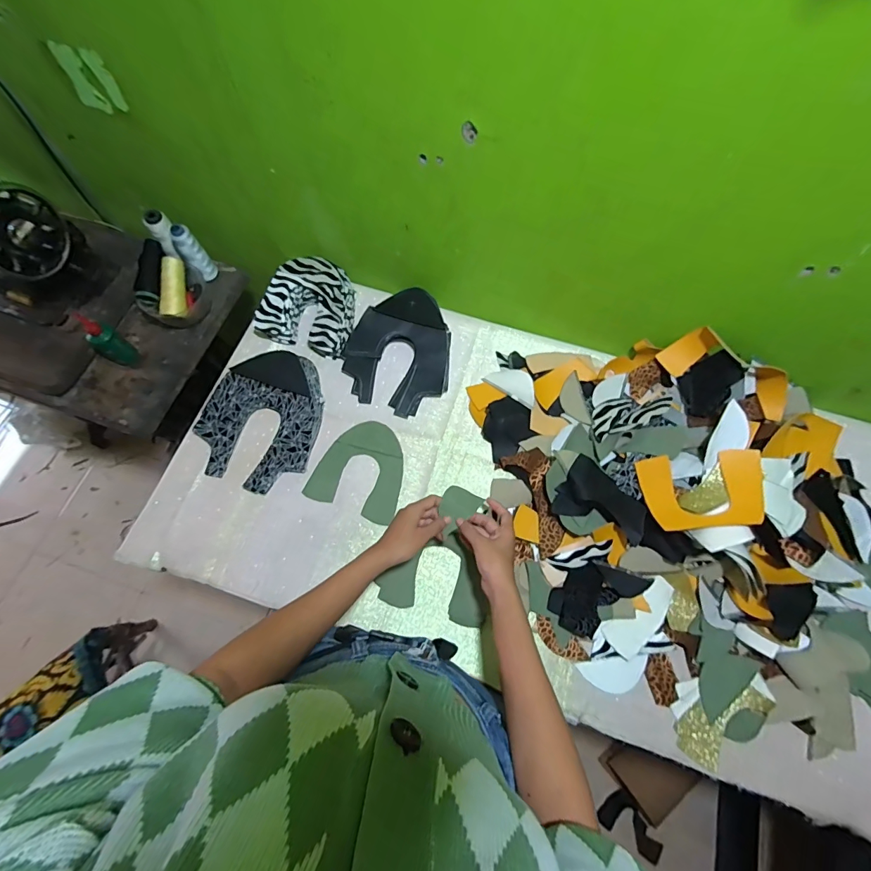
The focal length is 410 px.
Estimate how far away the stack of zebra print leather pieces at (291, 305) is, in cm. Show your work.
Opposite edges: (261, 297), (354, 325)
True size ≈ 18.1 cm
Apparent size = √((354 - 261)² + (325 - 297)²) = 97 px
Depth = focal length · true size / apparent size = 410 · 18.1 / 97 = 76.5 cm
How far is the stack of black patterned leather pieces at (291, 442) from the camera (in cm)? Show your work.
Opposite edges: (260, 354), (259, 495)
True size ≈ 24.3 cm
Apparent size = √((260 - 259)² + (495 - 354)²) = 141 px
Depth = focal length · true size / apparent size = 410 · 24.3 / 141 = 70.7 cm
